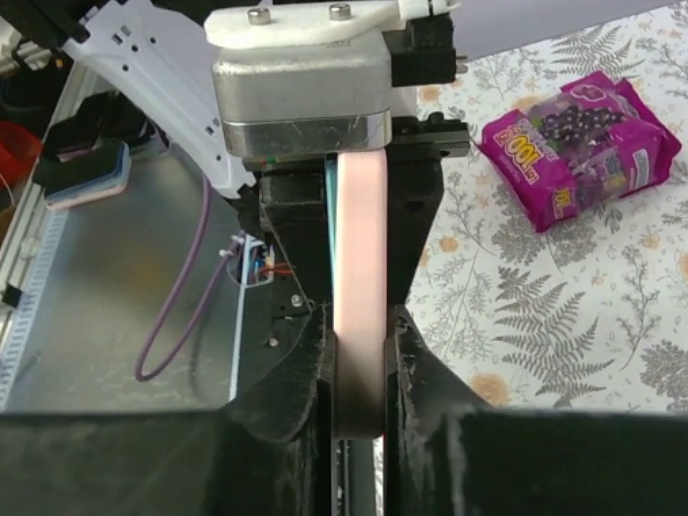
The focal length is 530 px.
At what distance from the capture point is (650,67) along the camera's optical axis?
62.2 cm

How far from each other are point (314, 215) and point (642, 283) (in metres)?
0.439

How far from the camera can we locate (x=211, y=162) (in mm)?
508

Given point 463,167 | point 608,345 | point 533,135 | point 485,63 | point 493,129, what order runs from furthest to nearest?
point 485,63, point 463,167, point 493,129, point 533,135, point 608,345

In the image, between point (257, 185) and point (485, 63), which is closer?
point (257, 185)

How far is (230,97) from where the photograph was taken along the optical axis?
0.121 metres

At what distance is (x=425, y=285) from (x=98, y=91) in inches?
31.70

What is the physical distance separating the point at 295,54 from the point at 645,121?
49.8 centimetres

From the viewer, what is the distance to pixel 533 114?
0.560 meters

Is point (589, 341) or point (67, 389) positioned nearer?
point (589, 341)

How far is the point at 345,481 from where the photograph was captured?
50.8cm

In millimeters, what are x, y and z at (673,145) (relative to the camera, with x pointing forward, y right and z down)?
(500, 322, -109)

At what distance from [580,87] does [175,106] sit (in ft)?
1.350

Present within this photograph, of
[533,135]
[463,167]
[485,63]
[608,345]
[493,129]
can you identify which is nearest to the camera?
[608,345]

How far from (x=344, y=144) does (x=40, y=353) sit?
74.6 cm

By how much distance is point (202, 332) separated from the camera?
0.654 m

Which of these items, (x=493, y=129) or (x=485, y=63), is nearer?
(x=493, y=129)

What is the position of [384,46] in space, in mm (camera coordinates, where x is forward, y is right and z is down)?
(121, 9, -48)

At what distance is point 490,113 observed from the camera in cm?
67.2

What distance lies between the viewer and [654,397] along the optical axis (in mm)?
447

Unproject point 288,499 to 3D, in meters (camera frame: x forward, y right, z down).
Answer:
(0.055, -0.006, 0.025)

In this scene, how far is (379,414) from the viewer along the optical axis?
11.6 cm

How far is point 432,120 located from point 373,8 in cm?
7.2
